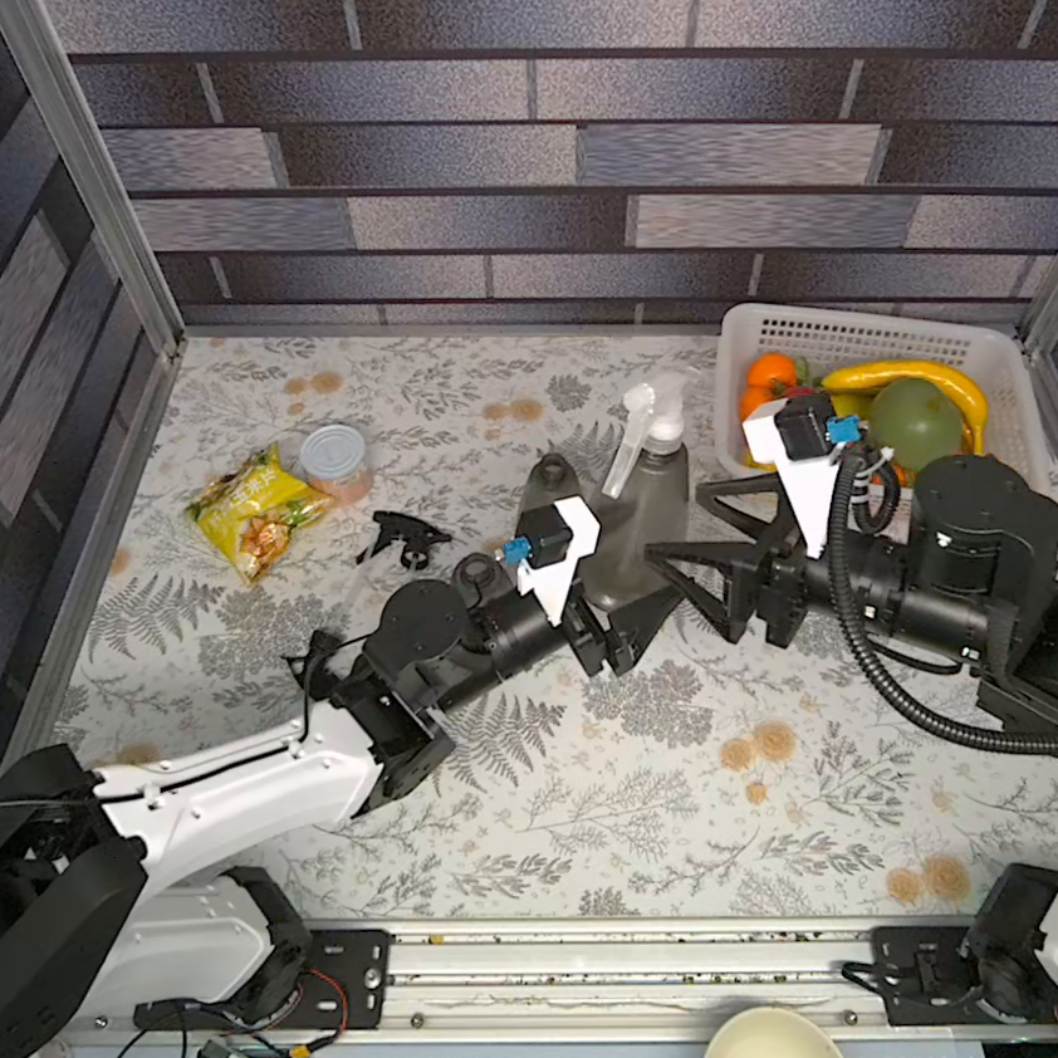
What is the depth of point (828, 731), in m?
0.889
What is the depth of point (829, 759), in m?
0.875
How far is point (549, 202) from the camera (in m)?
1.132
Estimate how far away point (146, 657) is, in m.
0.941
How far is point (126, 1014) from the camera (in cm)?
73.7
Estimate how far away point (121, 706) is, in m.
0.907
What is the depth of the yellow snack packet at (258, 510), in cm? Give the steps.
Opposite edges: (219, 545), (297, 475)
True size ~ 11.1 cm
Size in pixels = sqrt((297 - 219)**2 + (545 - 475)**2) = 105 px
Focal length ~ 910 px
Depth = focal length * true size / size in pixels = 910 * 11.1 / 105 = 96.2 cm
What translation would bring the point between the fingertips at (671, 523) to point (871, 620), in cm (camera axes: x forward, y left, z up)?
-8.6, -10.7, -4.7
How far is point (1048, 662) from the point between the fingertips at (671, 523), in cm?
23.8
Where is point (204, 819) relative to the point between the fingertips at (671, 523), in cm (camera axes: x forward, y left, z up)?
-13.6, 26.6, -14.2
